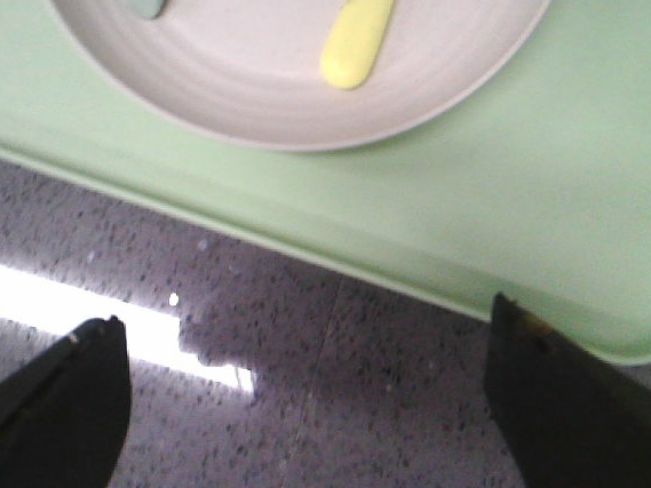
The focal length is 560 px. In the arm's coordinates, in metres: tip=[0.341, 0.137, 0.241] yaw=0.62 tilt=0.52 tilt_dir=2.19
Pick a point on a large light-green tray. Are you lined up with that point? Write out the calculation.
Large light-green tray: at (528, 193)
Spot straight below the gripper: (306, 323)
Error right in the image: about 0.097 m
Error up in the image: about 0.053 m
Image right, in the arm's axes = (cos(yaw), sin(yaw)) = (cos(0.62), sin(0.62)) = (0.814, 0.581)
Image up, in the arm's axes = (-sin(yaw), cos(yaw)) = (-0.581, 0.814)
Move = error right * image right + error up * image up = 0.097 * (0.814, 0.581) + 0.053 * (-0.581, 0.814) = (0.048, 0.099) m
New position = tip + move = (0.341, 0.137) + (0.048, 0.099) = (0.389, 0.236) m
Length of the move = sqrt(0.048^2 + 0.099^2) = 0.110 m
Lined up (within 0.02 m)? 0.110 >= 0.02, so no
